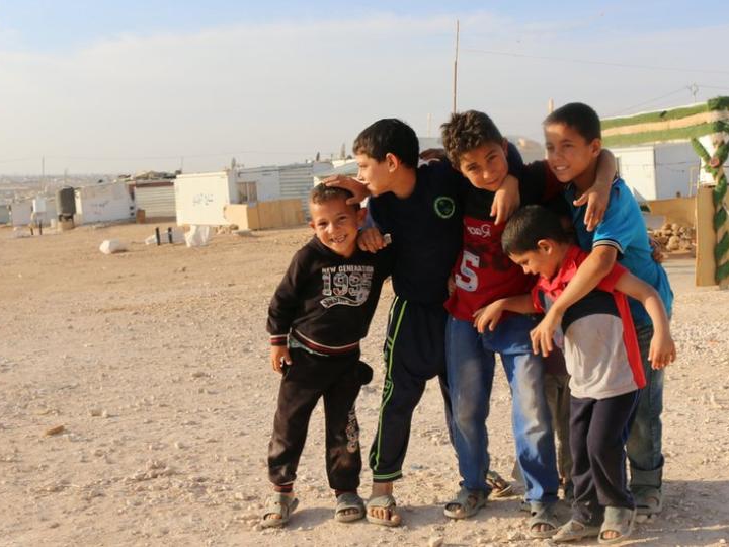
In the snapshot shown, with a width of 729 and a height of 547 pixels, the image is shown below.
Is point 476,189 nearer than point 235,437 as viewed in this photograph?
Yes

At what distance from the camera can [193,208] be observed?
4374 cm

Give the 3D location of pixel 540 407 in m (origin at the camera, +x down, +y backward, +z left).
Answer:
(0.54, -3.81, -0.71)

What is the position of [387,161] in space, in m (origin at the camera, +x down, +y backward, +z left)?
(-0.46, -3.92, -0.09)

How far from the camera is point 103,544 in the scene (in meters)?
4.00

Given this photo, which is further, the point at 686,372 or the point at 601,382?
the point at 686,372

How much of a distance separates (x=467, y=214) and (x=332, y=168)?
1503 inches

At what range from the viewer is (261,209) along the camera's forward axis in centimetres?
3796

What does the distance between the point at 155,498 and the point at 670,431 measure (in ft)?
9.27

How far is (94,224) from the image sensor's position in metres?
52.7

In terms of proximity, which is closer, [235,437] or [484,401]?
[484,401]

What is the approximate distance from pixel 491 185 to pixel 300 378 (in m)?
1.21

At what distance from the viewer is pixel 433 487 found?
4.53m

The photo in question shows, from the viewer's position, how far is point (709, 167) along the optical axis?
1248cm

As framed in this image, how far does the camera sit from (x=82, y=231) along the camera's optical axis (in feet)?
154

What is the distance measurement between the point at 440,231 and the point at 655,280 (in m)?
0.90

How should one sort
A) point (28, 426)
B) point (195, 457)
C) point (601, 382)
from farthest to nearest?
point (28, 426)
point (195, 457)
point (601, 382)

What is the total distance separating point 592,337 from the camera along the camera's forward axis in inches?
143

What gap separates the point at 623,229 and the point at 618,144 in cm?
1316

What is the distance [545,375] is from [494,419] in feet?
6.13

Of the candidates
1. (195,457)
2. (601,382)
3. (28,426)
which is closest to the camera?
(601,382)

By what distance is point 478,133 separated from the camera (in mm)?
3664

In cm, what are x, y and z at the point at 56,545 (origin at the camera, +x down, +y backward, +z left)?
(114, -402, 129)
